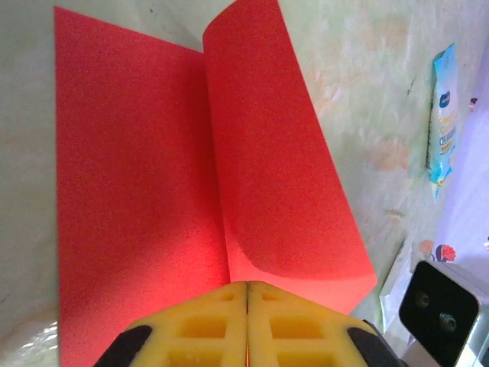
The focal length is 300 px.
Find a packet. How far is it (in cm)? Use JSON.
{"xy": [442, 137], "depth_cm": 34.5}
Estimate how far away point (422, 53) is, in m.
0.28
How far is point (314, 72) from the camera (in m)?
0.15
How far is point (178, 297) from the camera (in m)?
0.11
